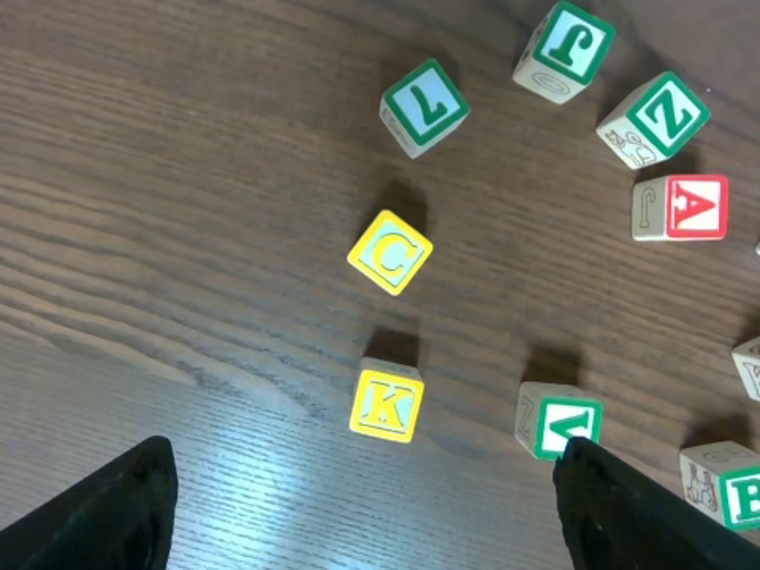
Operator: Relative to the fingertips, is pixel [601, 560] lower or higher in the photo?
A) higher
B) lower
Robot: B
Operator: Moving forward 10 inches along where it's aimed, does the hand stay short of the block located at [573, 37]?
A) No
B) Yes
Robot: A
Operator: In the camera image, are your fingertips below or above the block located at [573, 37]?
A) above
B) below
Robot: B
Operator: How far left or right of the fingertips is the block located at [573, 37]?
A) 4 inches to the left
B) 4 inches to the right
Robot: B
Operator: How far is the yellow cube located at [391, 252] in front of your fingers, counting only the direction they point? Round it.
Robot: 6 inches
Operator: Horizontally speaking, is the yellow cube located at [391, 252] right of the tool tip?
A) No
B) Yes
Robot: B
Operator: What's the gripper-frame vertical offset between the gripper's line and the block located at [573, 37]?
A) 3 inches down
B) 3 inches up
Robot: B
